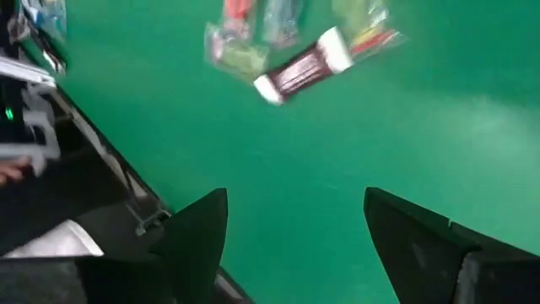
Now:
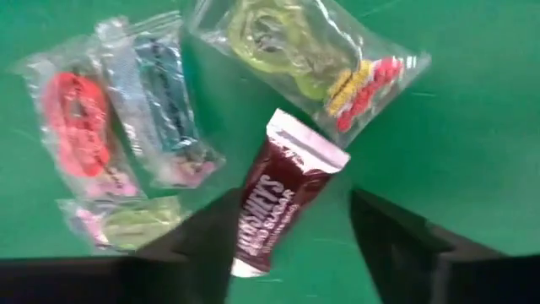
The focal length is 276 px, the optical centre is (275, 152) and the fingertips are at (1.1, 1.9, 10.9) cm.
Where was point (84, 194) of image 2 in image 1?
[223, 26]
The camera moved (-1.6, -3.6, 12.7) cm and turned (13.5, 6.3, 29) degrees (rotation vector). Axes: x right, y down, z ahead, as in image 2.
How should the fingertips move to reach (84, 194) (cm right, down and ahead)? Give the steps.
Match in image 1: (223, 26)
Lens distortion: small
Without the rotation = (223, 26) rotated by (-13.5, -6.3, -29) degrees = (158, 139)
Shift in x = 158 − 84 = 74 px
Pixels from centre = 158 − 275 = -117 px
Depth = (focal length × move right − pixels from centre × move ahead) ÷ shift = (276 × (-1.6) − (-117) × 12.7) ÷ 74 = (-441.6 − (-1485.9)) ÷ 74 = 1044.3 ÷ 74 = 14.1 cm
Right of the camera = (x − centre x) × depth ÷ focal length = (84 − 275) × 14.1 ÷ 276 = -9.8 cm
Down from the camera = (y − centre y) × depth ÷ focal length = (194 − 152) × 14.1 ÷ 276 = 2.1 cm
From the fingertips = (right, down, depth) − fingertips = (-9.8, 2.1, 14.1) − (1.1, 1.9, 10.9) = (-10.9, 0.2, 3.2) cm
Between the fingers? no
